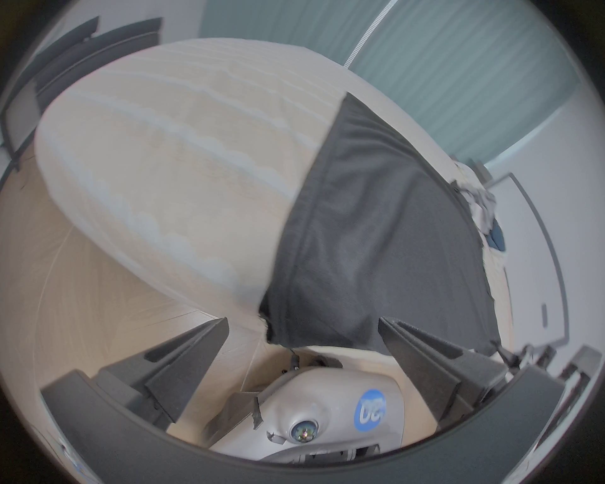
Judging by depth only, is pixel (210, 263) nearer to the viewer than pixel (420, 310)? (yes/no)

yes

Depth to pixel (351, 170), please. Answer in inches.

6.2

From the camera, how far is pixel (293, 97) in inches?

7.6

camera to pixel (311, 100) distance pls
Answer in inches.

8.2

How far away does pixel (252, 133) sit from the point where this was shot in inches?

5.0

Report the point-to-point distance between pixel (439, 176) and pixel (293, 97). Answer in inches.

16.6

